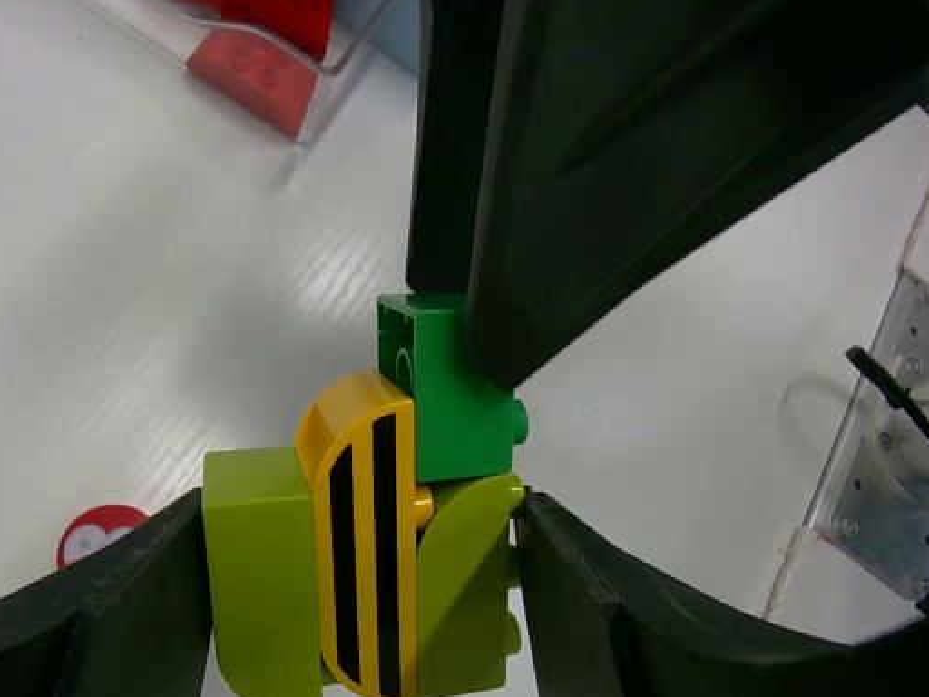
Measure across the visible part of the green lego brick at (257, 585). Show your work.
Physical span ≈ 1.8 cm
Endpoints: (211, 588), (316, 582)
Span in pixels = sqrt((316 - 211)^2 + (588 - 582)^2) = 105 px
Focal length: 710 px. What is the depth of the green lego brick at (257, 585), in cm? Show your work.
Distance from the camera = focal length * physical span / span in pixels = 710 * 1.8 / 105 = 12.2 cm
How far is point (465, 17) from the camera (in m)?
0.16
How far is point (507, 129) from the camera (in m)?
0.11
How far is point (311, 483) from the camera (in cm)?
12.6
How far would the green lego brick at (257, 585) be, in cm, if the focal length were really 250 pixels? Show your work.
Distance from the camera = focal length * physical span / span in pixels = 250 * 1.8 / 105 = 4.3 cm
